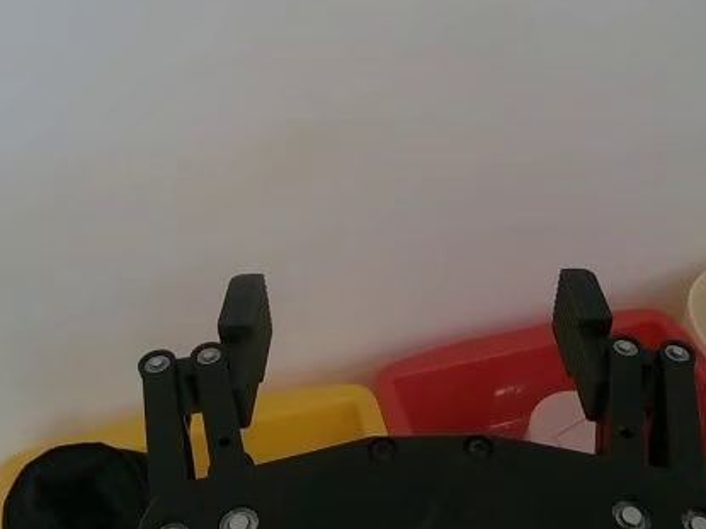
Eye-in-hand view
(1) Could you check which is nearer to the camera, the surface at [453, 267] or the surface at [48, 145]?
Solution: surface at [48, 145]
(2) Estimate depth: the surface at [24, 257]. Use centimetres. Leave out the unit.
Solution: 26.4
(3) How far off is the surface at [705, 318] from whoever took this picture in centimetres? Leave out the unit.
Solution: 43.9
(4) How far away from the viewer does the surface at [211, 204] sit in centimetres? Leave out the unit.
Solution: 27.9
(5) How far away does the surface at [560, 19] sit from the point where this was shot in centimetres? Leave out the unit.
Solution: 28.6
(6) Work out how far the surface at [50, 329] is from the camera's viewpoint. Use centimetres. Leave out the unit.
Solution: 28.7
